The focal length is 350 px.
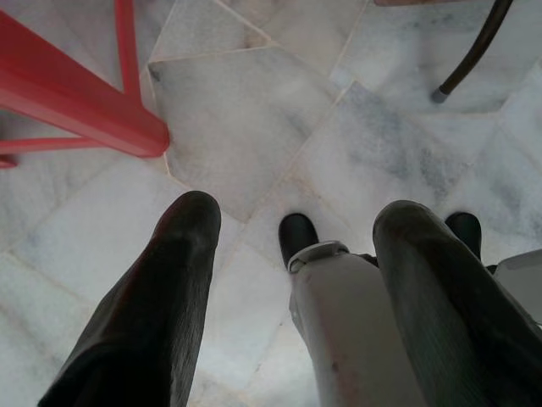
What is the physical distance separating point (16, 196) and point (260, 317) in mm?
514

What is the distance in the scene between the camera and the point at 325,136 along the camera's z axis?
24.95 inches

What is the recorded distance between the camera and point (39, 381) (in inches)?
25.64

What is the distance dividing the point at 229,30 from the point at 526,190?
63.3cm

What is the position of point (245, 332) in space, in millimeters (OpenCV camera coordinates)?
(-54, 246, 640)

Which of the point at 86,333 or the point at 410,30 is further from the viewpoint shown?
the point at 410,30

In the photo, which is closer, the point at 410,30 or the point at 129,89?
the point at 129,89

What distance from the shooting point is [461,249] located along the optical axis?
0.074 m

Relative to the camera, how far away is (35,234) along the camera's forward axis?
0.640 m

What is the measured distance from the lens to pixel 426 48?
62.8cm

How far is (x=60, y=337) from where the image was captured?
647 millimetres

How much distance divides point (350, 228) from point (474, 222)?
0.752ft

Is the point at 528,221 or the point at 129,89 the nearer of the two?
the point at 129,89

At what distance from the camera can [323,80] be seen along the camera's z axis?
631mm

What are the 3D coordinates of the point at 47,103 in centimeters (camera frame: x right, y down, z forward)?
(-23.3, -10.2, 34.9)

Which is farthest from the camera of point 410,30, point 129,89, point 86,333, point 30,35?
point 410,30

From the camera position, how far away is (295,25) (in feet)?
2.060

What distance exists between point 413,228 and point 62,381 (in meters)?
0.078

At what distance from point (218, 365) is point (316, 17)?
0.676m

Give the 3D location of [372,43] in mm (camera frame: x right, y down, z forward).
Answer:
(182, -293, 629)

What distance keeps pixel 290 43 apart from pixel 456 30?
12.11 inches

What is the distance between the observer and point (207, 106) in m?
0.632

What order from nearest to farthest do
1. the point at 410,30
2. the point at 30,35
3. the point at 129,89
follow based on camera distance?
the point at 30,35, the point at 129,89, the point at 410,30
